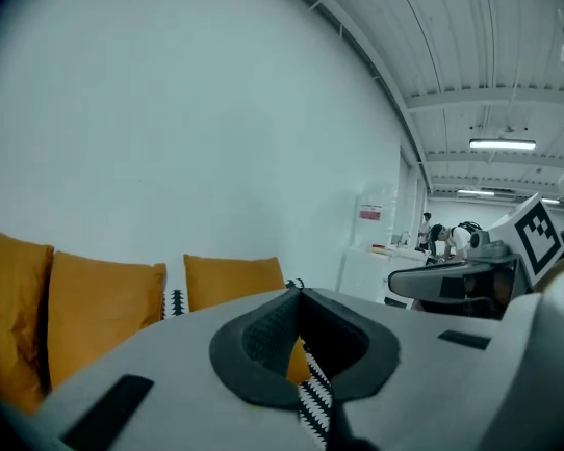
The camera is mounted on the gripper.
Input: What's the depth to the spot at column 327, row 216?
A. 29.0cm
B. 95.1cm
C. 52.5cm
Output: B
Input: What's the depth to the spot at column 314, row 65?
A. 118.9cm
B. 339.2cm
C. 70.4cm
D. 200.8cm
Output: C
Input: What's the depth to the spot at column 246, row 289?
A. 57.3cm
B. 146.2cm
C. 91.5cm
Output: A
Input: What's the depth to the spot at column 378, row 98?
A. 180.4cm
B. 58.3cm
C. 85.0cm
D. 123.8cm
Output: D
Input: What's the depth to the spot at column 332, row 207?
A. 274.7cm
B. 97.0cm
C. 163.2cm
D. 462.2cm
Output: B
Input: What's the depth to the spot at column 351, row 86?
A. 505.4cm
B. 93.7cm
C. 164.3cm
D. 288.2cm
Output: B
